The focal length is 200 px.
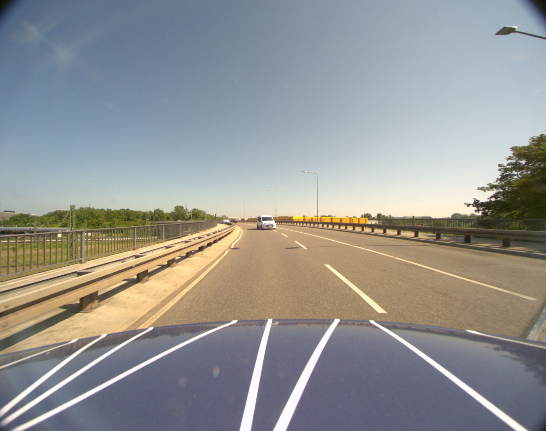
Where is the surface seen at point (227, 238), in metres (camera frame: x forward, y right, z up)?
(14.35, -3.33, -1.69)

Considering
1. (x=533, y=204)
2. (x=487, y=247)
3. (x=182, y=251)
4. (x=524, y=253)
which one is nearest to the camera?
(x=182, y=251)

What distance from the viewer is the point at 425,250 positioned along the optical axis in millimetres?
8443

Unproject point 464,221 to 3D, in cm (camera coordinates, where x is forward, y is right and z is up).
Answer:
(1138, 1083, -33)

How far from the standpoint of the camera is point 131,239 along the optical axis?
8.04 meters

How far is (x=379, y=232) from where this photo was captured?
51.5 ft

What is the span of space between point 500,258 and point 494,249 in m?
1.58

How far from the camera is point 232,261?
7605 millimetres

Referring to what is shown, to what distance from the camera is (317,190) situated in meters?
32.9

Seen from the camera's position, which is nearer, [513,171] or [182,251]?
[182,251]

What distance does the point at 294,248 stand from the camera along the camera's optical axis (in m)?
10.0

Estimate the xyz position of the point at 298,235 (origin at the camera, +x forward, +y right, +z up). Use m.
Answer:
(16.27, 2.07, -1.66)

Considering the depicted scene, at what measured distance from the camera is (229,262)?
742 cm

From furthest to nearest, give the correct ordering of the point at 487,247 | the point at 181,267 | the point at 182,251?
the point at 487,247, the point at 181,267, the point at 182,251

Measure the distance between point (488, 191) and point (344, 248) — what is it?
14.1 meters

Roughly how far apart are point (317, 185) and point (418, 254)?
2602 centimetres

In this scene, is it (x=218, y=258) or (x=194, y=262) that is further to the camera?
(x=218, y=258)

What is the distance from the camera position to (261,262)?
7.37m

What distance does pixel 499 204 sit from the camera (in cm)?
1357

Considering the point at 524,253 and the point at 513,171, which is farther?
the point at 513,171

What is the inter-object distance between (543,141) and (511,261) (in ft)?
30.5

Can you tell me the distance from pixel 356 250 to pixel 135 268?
27.1 feet

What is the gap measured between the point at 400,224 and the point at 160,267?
686 inches
